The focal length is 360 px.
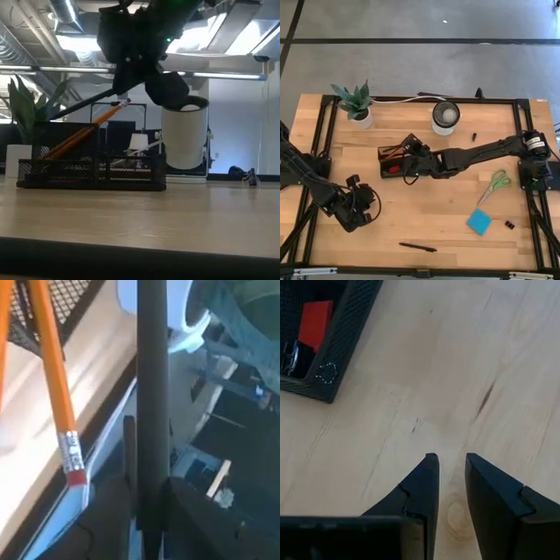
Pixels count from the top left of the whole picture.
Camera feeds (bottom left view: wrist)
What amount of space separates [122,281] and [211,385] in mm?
3771

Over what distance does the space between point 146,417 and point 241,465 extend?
3.847 m

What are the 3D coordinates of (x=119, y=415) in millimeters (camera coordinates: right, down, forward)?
(-26, -6, 444)

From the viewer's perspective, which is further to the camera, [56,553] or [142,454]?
[142,454]

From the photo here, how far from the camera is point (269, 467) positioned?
3715 mm

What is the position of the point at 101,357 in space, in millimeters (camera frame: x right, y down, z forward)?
(-42, -66, 393)

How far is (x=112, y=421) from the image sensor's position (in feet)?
1.440

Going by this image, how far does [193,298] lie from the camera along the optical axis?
0.362 m

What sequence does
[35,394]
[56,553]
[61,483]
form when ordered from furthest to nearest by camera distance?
[61,483] → [35,394] → [56,553]

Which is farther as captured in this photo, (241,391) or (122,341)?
(241,391)

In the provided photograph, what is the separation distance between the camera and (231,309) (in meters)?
0.337

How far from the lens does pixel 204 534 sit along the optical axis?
0.228 feet

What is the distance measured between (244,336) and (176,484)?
10.47 inches

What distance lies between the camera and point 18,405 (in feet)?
0.996

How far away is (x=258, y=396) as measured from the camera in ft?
11.862

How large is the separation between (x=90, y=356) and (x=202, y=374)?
3534 mm

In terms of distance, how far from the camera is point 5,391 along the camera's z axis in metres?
0.282

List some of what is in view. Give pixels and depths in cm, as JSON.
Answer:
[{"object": "black pen", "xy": [150, 367], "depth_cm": 10.3}]
